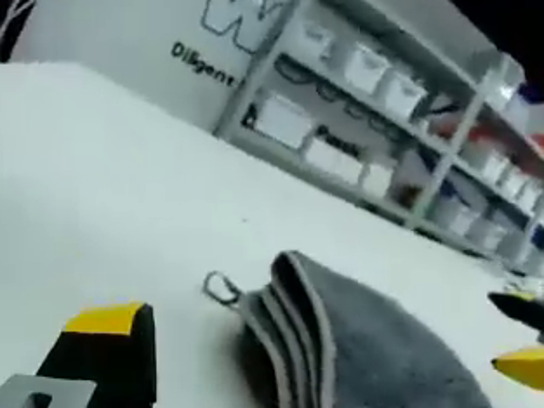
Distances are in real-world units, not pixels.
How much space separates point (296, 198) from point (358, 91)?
5.175 feet

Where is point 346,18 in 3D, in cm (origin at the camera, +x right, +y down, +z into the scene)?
(54.3, -145.8, 259.6)

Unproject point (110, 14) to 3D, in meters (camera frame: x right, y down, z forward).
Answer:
(-1.258, -1.267, 2.246)

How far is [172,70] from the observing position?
256.3 cm

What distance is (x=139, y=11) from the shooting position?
230.8 centimetres

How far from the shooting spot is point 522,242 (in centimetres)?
318.8

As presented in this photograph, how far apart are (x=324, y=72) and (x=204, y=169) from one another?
5.583 ft

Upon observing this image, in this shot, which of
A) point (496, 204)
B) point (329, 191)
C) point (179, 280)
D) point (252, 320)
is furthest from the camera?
point (496, 204)

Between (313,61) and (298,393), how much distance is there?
2219mm

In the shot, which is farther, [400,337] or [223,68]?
[223,68]

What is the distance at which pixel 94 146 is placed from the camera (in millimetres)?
465

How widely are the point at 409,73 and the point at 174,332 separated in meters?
3.242

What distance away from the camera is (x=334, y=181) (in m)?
2.594

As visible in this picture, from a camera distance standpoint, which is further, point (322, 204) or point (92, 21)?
point (92, 21)

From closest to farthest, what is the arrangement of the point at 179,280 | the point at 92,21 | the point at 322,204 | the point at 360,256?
the point at 179,280
the point at 360,256
the point at 322,204
the point at 92,21

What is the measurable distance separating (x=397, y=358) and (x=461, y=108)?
3.513m

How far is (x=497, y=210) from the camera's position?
3751 millimetres

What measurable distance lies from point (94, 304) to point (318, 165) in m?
2.502

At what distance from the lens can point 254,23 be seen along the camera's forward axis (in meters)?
2.570

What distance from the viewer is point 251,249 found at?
0.456 m

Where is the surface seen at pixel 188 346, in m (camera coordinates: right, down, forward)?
(-0.061, 0.097, 0.235)

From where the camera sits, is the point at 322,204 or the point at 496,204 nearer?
the point at 322,204

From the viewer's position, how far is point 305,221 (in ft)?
2.374
